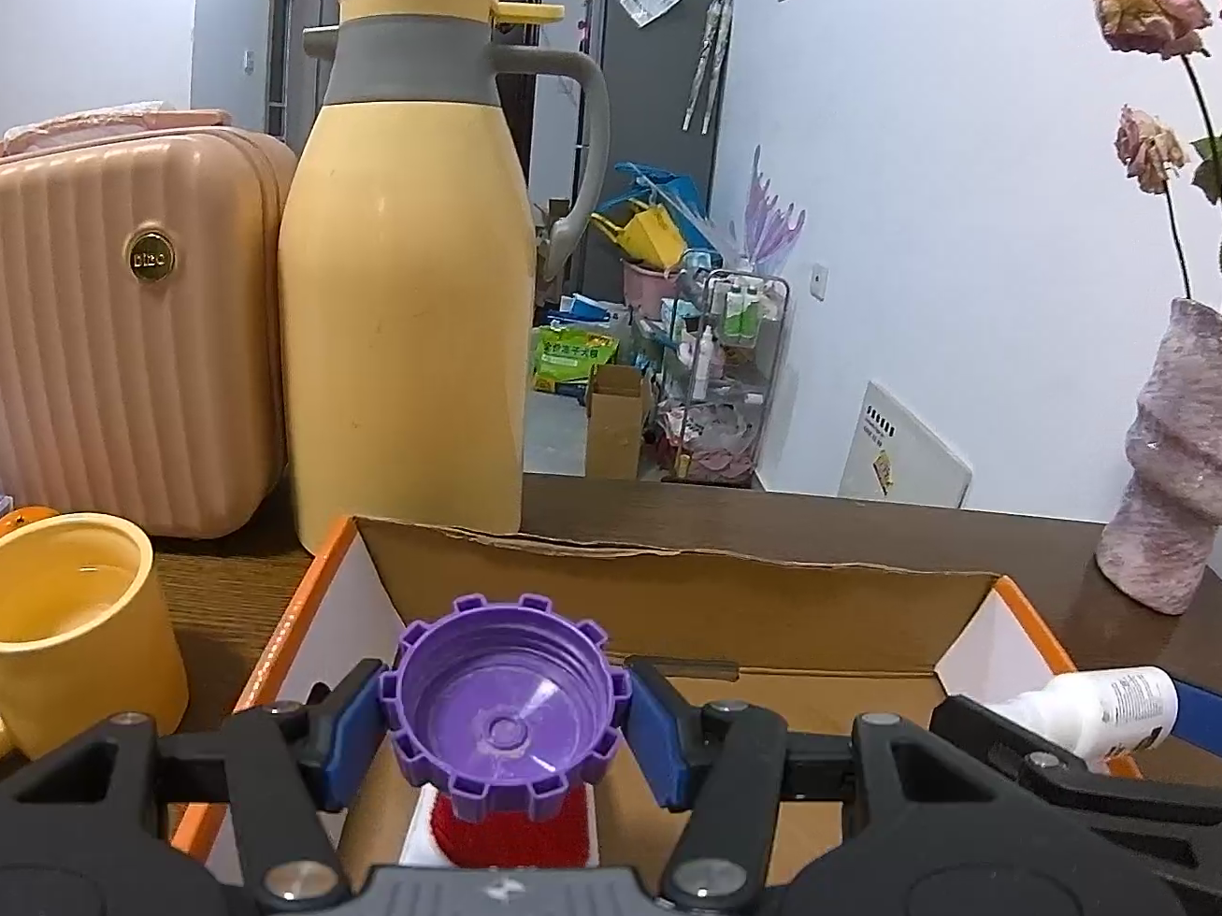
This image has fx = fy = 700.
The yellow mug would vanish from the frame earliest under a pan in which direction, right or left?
right
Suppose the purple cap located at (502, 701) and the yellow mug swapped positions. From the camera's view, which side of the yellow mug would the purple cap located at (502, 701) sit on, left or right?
left
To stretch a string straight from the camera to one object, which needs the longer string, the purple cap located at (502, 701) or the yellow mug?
the yellow mug
